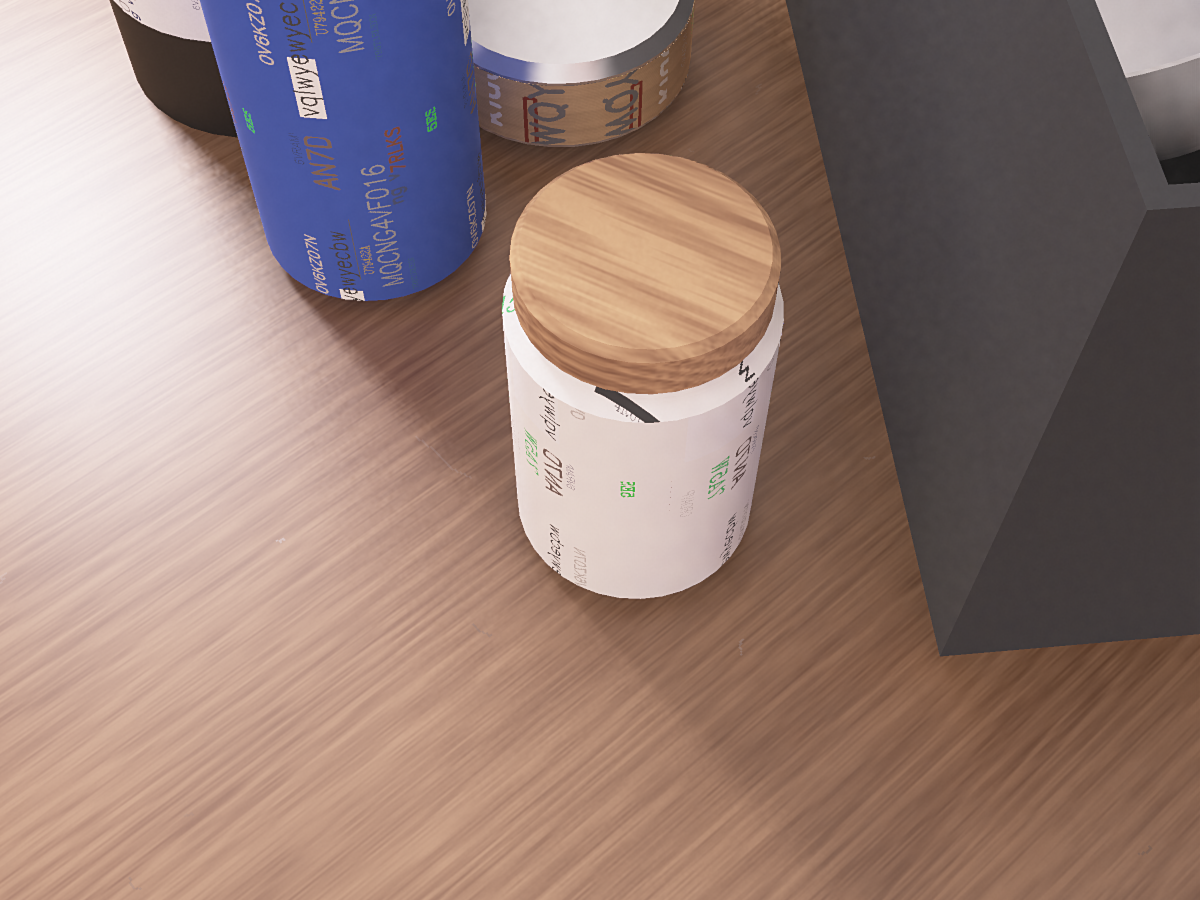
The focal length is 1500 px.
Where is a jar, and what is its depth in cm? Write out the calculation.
Location: (640, 369)
Opposite edges: (508, 382), (774, 369)
Span in pixels = √((774 − 508)² + (382 − 369)²) = 266 px
Real span ≈ 5.9 cm
Distance = focal length × real span / span in pixels = 1500 × 5.9 / 266 = 33.3 cm
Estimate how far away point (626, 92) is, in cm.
46.0
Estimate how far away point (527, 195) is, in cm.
46.7
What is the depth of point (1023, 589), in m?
0.355
